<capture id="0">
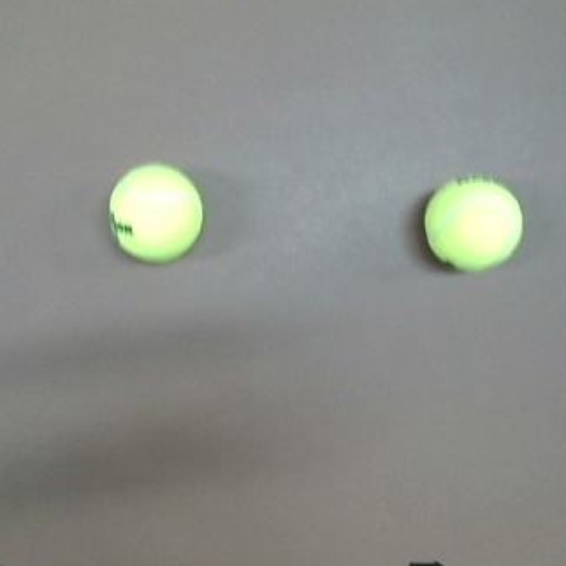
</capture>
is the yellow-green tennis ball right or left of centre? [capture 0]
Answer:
left
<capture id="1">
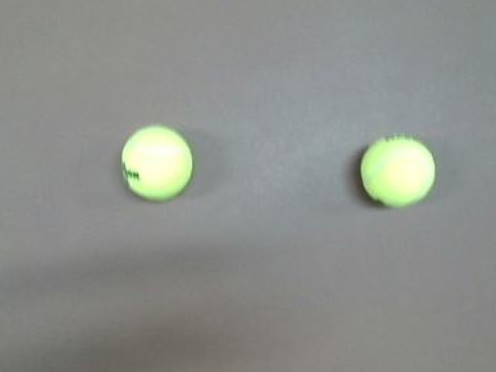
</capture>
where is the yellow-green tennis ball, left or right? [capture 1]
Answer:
left
